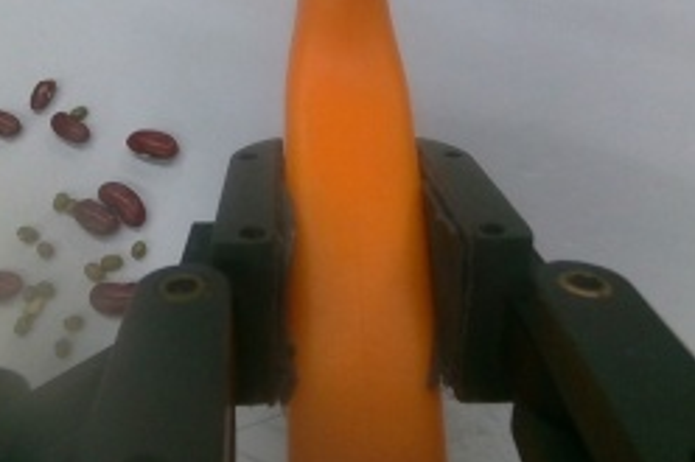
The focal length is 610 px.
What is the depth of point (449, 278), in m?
0.08
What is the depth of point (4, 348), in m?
0.16
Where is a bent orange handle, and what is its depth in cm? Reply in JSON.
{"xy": [362, 410], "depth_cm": 7.6}
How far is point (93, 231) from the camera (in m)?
0.17
